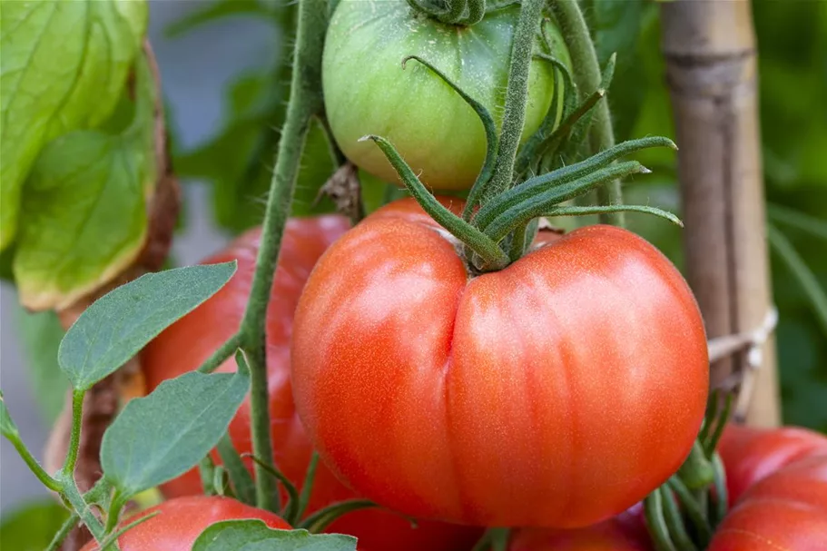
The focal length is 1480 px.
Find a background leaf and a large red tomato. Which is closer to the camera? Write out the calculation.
Background leaf: at (87, 205), depth ≈ 43.5 cm
Large red tomato: at (499, 373), depth ≈ 29.9 cm
Depths: 29.9 < 43.5
Closer: large red tomato
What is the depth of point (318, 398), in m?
0.319
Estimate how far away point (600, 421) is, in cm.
30.3
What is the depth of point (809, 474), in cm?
36.3
